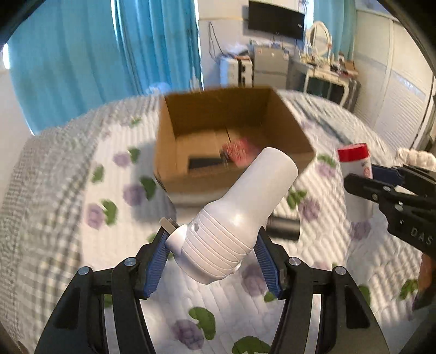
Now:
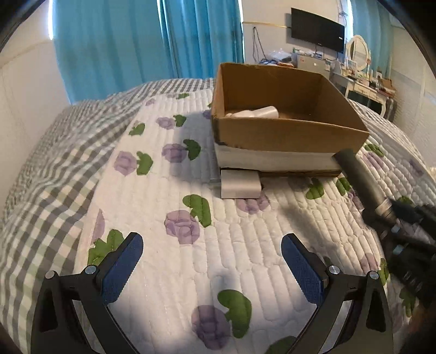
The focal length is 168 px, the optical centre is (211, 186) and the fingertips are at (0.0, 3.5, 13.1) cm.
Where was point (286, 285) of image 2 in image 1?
[239, 299]
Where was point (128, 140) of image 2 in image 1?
[92, 189]
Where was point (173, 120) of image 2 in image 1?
[129, 155]
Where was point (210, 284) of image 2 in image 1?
[182, 304]
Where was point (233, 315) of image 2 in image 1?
[202, 324]
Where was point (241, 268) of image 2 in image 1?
[202, 289]
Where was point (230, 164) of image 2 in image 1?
[180, 202]
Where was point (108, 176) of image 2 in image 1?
[85, 234]
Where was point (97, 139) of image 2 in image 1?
[65, 196]
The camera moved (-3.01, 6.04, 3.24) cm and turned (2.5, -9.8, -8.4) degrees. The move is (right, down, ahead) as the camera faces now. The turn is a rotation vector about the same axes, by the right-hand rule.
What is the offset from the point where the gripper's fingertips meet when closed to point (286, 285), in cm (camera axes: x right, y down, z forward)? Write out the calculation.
Match in image 1: (239, 299)
Lens distortion: too large to triangulate
Estimated depth ≈ 13.5 cm
Right of the camera ≈ 7.5 cm
Down from the camera ≈ 10.0 cm
From the fingertips = (right, down, depth) - fingertips = (7.5, 10.0, 13.5) - (0.0, 3.5, 13.1) = (7.5, 6.5, 0.4) cm
Between the fingers? no
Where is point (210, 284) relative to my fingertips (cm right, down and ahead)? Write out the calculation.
Match in image 1: (182, 304)
Lens distortion: too large to triangulate
Estimated depth ≈ 14.1 cm
Right of the camera ≈ -0.1 cm
Down from the camera ≈ 9.4 cm
From the fingertips = (right, down, depth) - fingertips = (-0.1, 9.4, 14.1) - (0.0, 3.5, 13.1) = (-0.1, 5.9, 1.0) cm
Between the fingers? no
